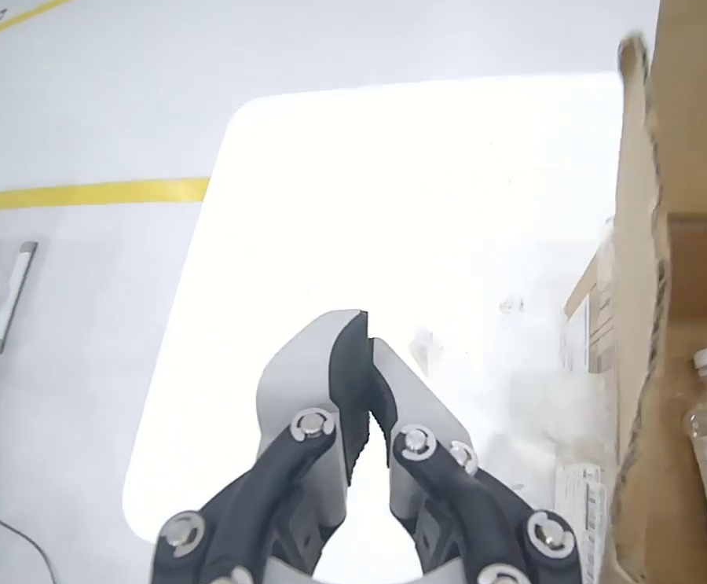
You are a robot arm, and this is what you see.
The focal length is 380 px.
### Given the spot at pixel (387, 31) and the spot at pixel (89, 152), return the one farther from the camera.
Between the spot at pixel (387, 31) and the spot at pixel (89, 152), the object deeper in the scene is the spot at pixel (89, 152).

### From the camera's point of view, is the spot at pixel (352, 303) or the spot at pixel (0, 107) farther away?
Between the spot at pixel (0, 107) and the spot at pixel (352, 303), the object deeper in the scene is the spot at pixel (0, 107).

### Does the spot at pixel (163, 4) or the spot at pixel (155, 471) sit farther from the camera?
As for the spot at pixel (163, 4) and the spot at pixel (155, 471), the farther away is the spot at pixel (163, 4).

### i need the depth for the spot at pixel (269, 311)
From the viewpoint of this photo, the spot at pixel (269, 311) is 0.44 m away.

